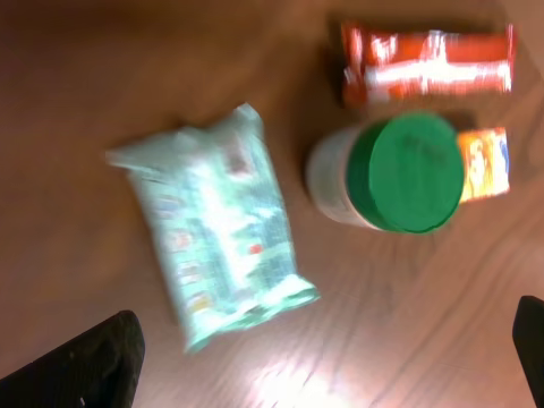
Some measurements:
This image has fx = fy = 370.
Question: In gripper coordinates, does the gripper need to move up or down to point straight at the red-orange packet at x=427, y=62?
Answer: up

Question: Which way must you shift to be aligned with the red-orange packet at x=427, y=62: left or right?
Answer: right

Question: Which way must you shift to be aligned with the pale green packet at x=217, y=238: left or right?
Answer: left

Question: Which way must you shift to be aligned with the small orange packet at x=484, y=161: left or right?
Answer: right

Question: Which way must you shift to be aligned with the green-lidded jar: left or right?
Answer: right

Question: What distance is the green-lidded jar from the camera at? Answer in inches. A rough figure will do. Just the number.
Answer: 8

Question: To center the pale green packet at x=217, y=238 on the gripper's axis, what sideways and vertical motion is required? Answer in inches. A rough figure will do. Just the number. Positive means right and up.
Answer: (-3, -2)

